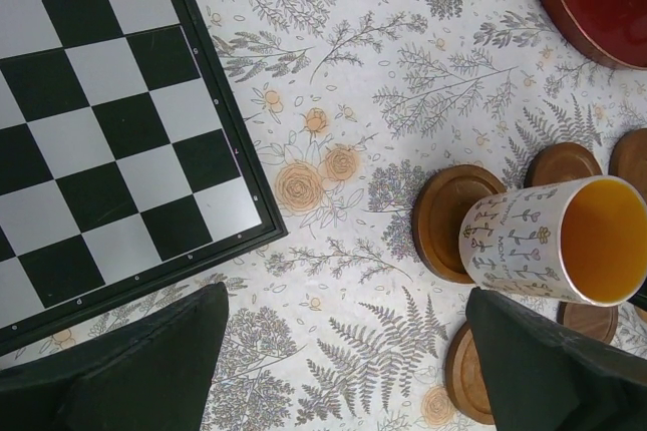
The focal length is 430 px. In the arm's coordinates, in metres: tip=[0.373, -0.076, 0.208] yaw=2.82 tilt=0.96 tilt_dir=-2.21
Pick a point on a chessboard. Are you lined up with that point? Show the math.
Chessboard: pixel (100, 194)
Where the gripper would land if lowered vertically: (248, 274)
Gap right in the picture: about -0.095 m
Gap up in the picture: about 0.053 m
Picture right, in the arm's axes = (cos(yaw), sin(yaw)) = (cos(2.82), sin(2.82)) = (-0.949, 0.316)
Picture up, in the arm's axes = (-sin(yaw), cos(yaw)) = (-0.316, -0.949)
Move = gap right * picture right + gap up * picture up = -0.095 * (-0.949, 0.316) + 0.053 * (-0.316, -0.949) = (0.073, -0.080) m
New position = tip + move = (0.373, -0.076) + (0.073, -0.080) = (0.446, -0.156) m
Distance to move = sqrt(0.073^2 + (-0.080)^2) = 0.108 m
Lined up (within 0.02 m)? 0.108 >= 0.02, so no
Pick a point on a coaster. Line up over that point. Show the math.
Coaster: pixel (460, 184)
Where the gripper would land if lowered vertically: (248, 274)
Gap right in the picture: about 0.188 m
Gap up in the picture: about 0.078 m
Picture right, in the arm's axes = (cos(yaw), sin(yaw)) = (cos(2.82), sin(2.82)) = (-0.949, 0.316)
Picture up, in the arm's axes = (-sin(yaw), cos(yaw)) = (-0.316, -0.949)
Move = gap right * picture right + gap up * picture up = 0.188 * (-0.949, 0.316) + 0.078 * (-0.316, -0.949) = (-0.203, -0.015) m
New position = tip + move = (0.373, -0.076) + (-0.203, -0.015) = (0.170, -0.091) m
Distance to move = sqrt((-0.203)^2 + (-0.015)^2) = 0.204 m
Lined up before moving (within 0.02 m)? 0.204 >= 0.02, so no
